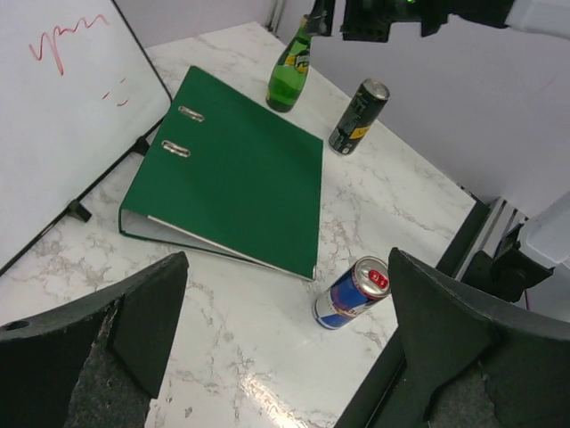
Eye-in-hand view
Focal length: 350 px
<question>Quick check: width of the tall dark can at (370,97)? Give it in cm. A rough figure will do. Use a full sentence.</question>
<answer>Side to side, the width of the tall dark can at (370,97) is about 5 centimeters.</answer>
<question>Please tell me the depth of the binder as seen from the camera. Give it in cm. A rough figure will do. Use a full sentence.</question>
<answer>As far as I can tell, the binder is 51 centimeters from the camera.</answer>
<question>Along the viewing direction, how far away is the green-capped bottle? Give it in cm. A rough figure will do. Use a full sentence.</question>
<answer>The image puts the green-capped bottle at a depth of 66 centimeters.</answer>
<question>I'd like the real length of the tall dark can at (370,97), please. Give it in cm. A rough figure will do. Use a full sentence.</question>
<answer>The physical length of the tall dark can at (370,97) comes to roughly 15 centimeters.</answer>
